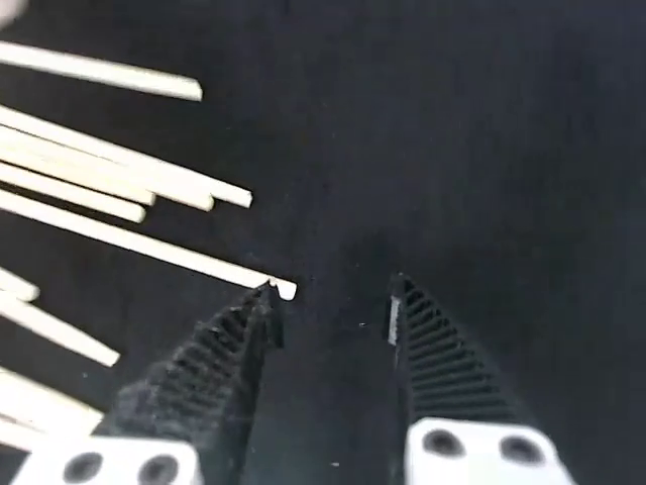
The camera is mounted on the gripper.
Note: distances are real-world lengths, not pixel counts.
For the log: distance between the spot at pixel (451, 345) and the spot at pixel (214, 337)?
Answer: 2.1 in
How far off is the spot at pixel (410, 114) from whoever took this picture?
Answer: 6.9 in
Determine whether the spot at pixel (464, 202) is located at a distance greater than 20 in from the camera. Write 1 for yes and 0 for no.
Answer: 0
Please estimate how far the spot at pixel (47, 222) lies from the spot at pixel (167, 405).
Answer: 4.1 in
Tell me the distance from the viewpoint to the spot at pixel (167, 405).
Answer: 3.4 in
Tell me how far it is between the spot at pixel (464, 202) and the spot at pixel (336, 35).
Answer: 3.1 in
